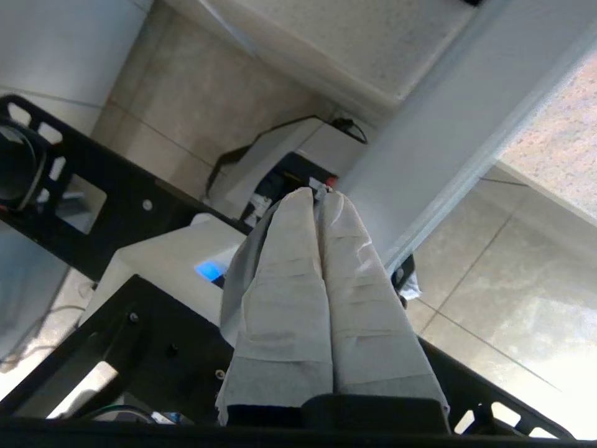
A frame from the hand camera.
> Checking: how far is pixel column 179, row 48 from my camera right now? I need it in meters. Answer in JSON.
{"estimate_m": 1.179}
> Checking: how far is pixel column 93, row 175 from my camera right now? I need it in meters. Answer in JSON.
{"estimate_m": 0.465}
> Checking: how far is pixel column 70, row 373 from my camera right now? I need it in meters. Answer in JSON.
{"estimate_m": 0.192}
